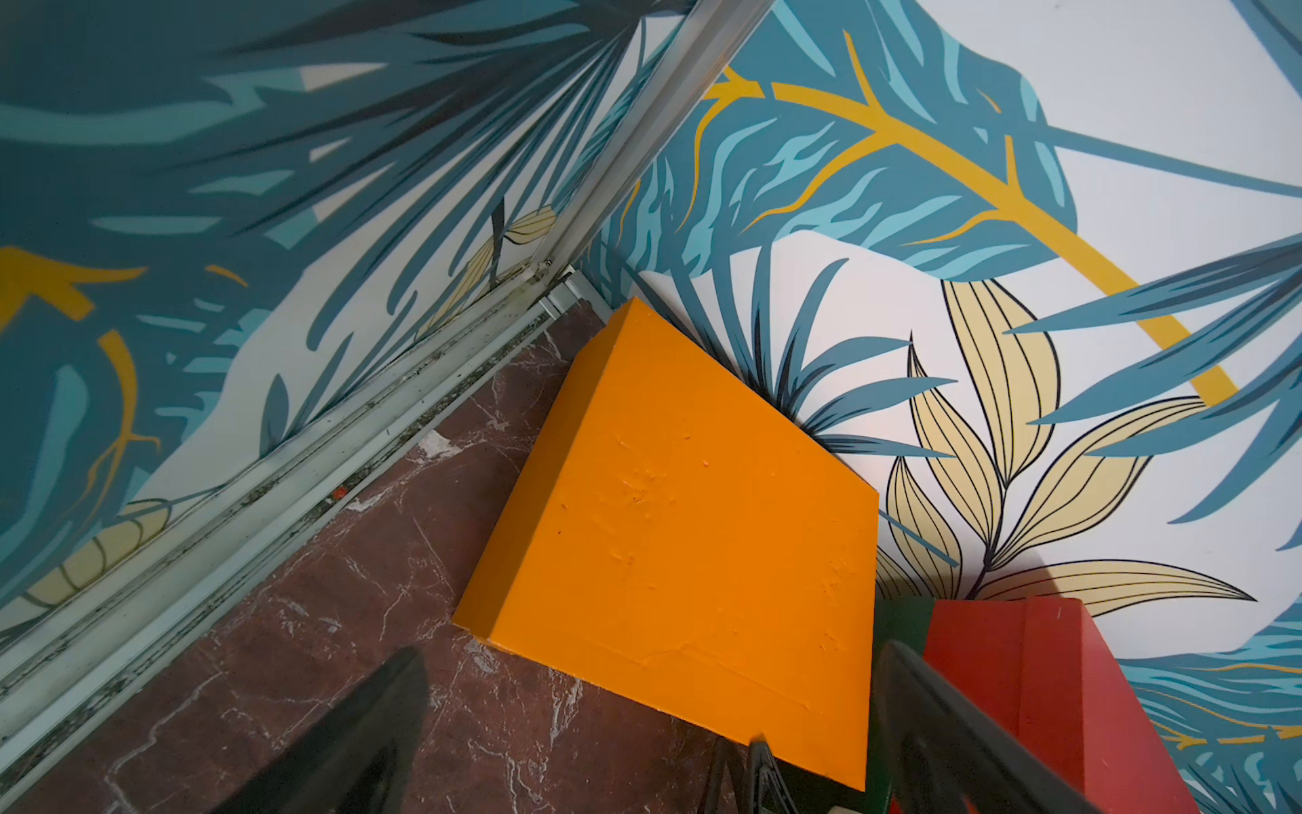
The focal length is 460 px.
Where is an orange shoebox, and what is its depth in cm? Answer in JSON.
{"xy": [675, 572], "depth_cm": 32.4}
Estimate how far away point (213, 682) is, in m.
0.264
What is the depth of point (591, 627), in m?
0.279
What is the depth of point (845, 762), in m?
0.365
